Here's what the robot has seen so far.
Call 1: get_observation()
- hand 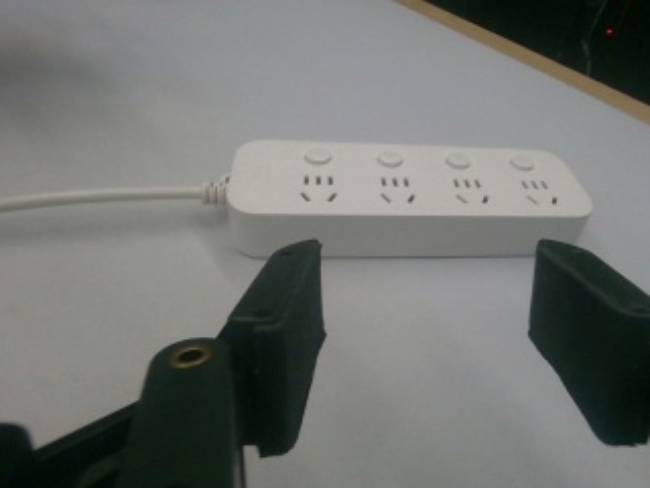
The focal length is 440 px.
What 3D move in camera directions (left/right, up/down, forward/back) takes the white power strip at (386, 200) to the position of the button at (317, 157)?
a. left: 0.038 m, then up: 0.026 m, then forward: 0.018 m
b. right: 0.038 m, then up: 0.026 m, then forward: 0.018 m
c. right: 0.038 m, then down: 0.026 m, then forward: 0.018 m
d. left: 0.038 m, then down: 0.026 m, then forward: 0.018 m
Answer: a
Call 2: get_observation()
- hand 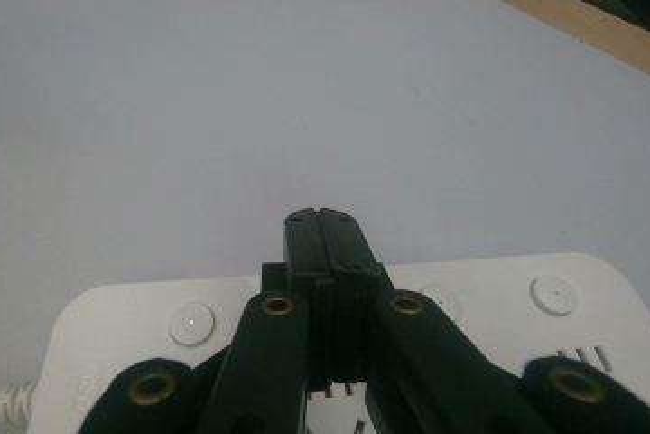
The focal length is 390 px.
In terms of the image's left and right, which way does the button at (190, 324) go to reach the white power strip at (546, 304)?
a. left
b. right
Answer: b
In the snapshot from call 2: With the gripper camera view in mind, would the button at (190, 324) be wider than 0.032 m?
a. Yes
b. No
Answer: b
